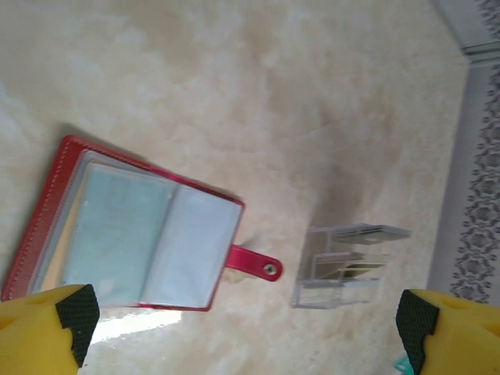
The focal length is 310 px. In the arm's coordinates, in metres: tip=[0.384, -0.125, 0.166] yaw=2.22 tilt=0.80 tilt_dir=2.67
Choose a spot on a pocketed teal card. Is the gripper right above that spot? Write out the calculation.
Pocketed teal card: at (120, 218)
Going straight down, the gripper lands at: (96, 219)
Error right in the image ≈ 0.015 m
Error up in the image ≈ -0.001 m
Image right, in the arm's axes = (cos(yaw), sin(yaw)) = (cos(2.22), sin(2.22)) = (-0.605, 0.797)
Image up, in the arm's axes = (-sin(yaw), cos(yaw)) = (-0.797, -0.605)
Move = error right × image right + error up × image up = 0.015 × (-0.605, 0.797) + (-0.001) × (-0.797, -0.605) = (-0.008, 0.013) m
Goal = tip + move = (0.384, -0.125) + (-0.008, 0.013) = (0.376, -0.112) m
Distance to move = √((-0.008)² + 0.013²) = 0.015 m
Lined up (within 0.02 m)? 0.015 < 0.02, so yes
